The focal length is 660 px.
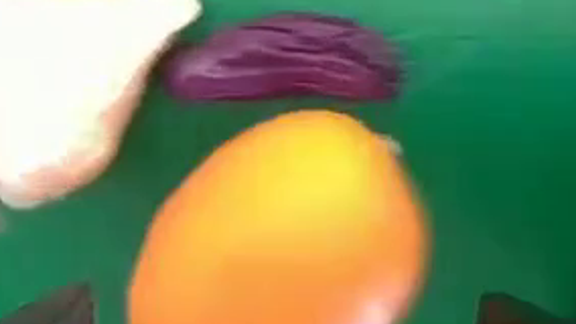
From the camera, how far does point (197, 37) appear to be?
16.4 cm

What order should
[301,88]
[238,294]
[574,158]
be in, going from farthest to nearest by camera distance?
[574,158]
[301,88]
[238,294]

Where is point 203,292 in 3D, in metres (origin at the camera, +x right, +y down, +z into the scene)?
(-0.016, 0.025, 0.124)

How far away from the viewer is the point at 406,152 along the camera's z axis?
178 mm

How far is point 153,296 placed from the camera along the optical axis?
12.7cm

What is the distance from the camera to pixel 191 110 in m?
0.17

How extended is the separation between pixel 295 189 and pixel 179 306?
0.03 metres

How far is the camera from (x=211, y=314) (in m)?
0.12

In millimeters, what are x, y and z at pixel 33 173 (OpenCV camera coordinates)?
(-52, 2, 131)

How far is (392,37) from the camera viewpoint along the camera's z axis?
170 millimetres

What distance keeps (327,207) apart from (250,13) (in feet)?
0.20

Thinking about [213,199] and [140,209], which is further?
[140,209]

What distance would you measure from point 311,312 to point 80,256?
0.255 ft

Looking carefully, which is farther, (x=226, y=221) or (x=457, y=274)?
(x=457, y=274)

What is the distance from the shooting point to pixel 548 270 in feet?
0.63

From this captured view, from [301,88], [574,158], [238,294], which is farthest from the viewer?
[574,158]

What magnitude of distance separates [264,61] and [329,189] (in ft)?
0.13

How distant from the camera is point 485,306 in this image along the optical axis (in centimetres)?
10.8

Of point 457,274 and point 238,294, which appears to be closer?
point 238,294

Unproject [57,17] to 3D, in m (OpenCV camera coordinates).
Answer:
(-0.048, -0.030, 0.134)

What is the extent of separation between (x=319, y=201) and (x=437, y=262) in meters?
0.07

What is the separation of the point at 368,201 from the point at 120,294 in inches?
3.31

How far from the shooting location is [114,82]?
13.5 centimetres
